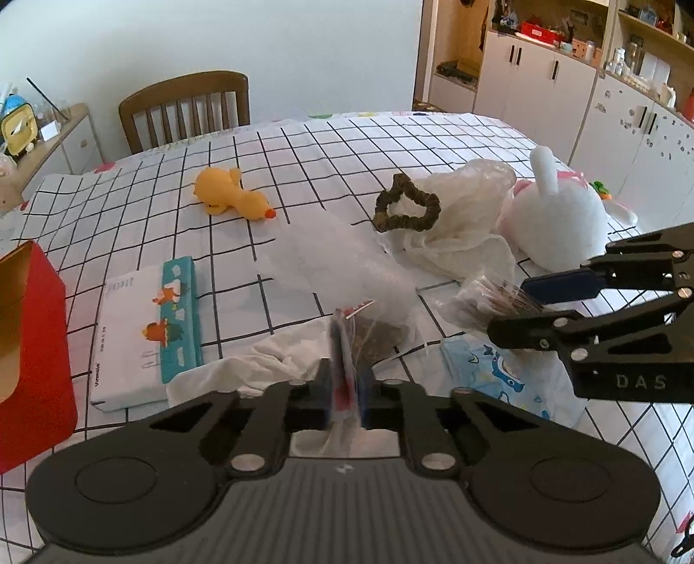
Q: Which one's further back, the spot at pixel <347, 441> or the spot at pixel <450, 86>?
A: The spot at pixel <450, 86> is further.
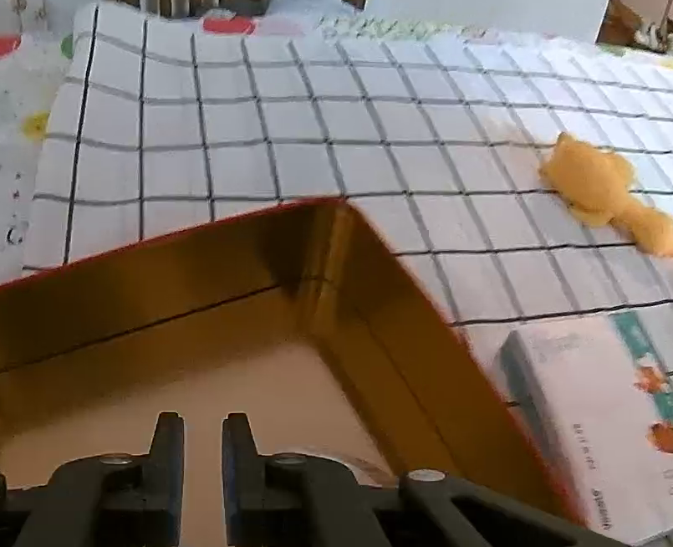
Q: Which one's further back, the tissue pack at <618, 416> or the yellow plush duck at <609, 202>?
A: The yellow plush duck is further.
